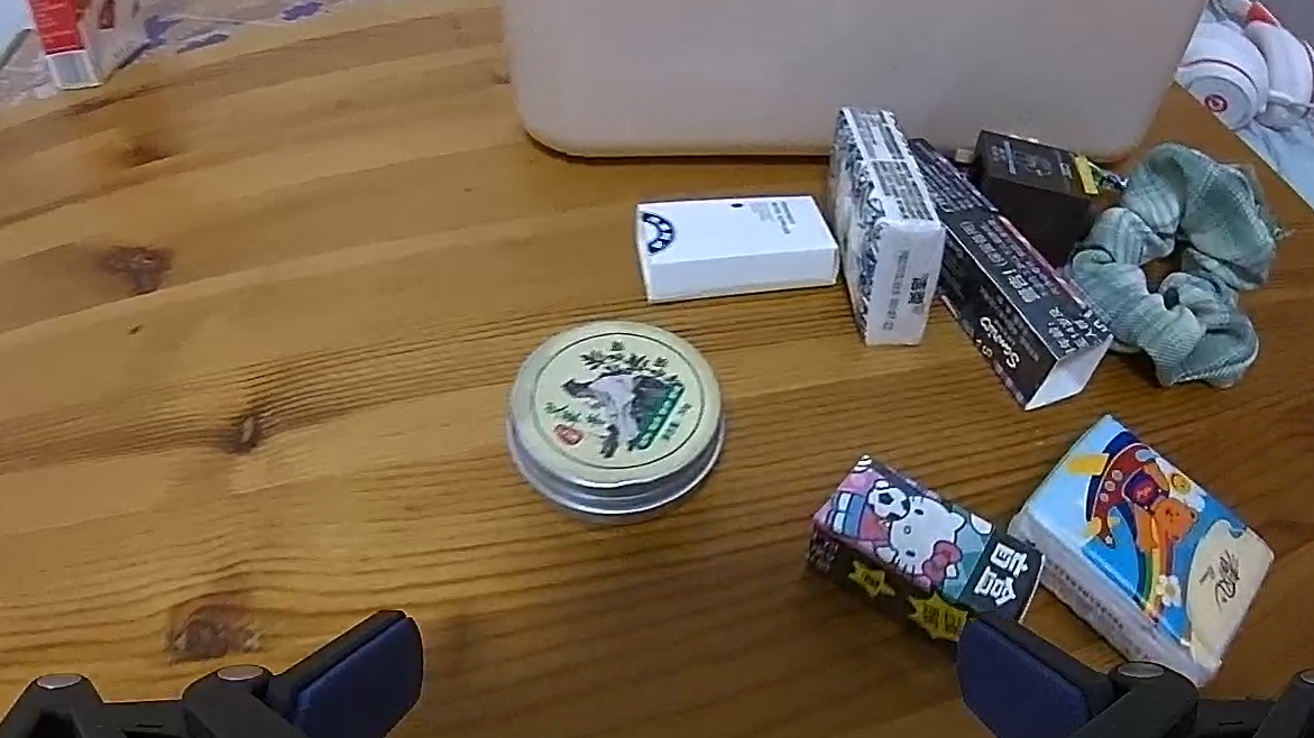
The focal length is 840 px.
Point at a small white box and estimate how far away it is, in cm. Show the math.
Pixel: (733, 243)
Edge pixels: (639, 253), (832, 237)
Span in the image = √((832 − 639)² + (253 − 237)²) = 194 px
Real span ≈ 6.1 cm
Depth = focal length × real span ÷ span in the image = 840 × 6.1 ÷ 194 = 26.4 cm
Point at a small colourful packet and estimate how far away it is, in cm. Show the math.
Pixel: (894, 543)
Edge pixels: (891, 614), (953, 503)
Span in the image = √((953 − 891)² + (614 − 503)²) = 127 px
Real span ≈ 2.9 cm
Depth = focal length × real span ÷ span in the image = 840 × 2.9 ÷ 127 = 19.2 cm
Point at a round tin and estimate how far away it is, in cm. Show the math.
Pixel: (614, 421)
Edge pixels: (507, 420), (722, 420)
Span in the image = 722 − 507 = 215 px
Real span ≈ 5.2 cm
Depth = focal length × real span ÷ span in the image = 840 × 5.2 ÷ 215 = 20.3 cm
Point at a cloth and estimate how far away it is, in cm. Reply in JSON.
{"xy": [1182, 199], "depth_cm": 24.9}
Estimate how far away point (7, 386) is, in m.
0.22
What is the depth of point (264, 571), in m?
0.19
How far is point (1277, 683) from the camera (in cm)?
17.9
